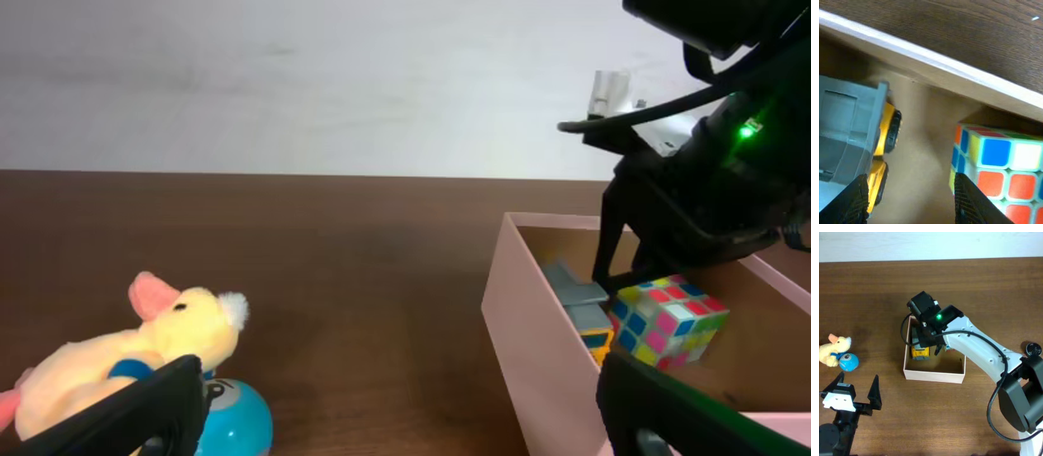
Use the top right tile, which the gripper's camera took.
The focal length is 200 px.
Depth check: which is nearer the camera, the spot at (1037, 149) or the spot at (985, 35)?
It looks like the spot at (1037, 149) is nearer.
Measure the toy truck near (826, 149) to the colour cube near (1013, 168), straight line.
About 11.3 centimeters.
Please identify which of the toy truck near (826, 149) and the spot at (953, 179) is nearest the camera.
The closer one is the toy truck near (826, 149).
